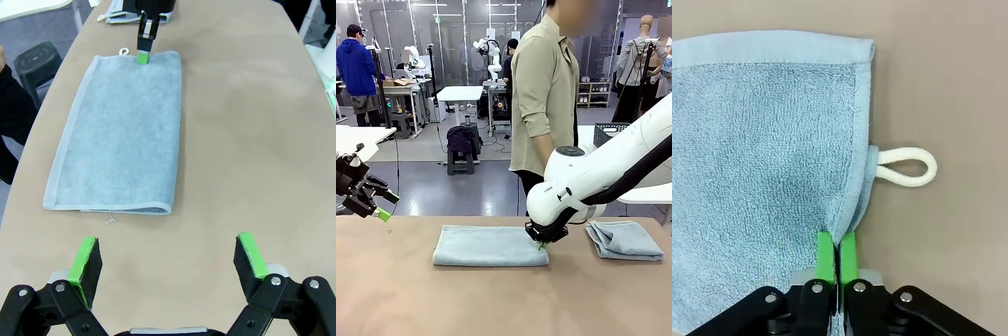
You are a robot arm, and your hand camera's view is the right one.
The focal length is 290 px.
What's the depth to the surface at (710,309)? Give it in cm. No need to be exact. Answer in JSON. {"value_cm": 17}
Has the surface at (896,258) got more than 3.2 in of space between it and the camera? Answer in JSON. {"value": true}
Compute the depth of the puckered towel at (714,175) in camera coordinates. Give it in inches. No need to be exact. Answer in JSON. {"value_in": 6}
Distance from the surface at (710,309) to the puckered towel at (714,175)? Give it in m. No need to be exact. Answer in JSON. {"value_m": 0.09}
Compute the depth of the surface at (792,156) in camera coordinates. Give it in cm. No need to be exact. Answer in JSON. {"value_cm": 15}
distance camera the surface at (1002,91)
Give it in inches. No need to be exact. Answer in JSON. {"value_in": 5}
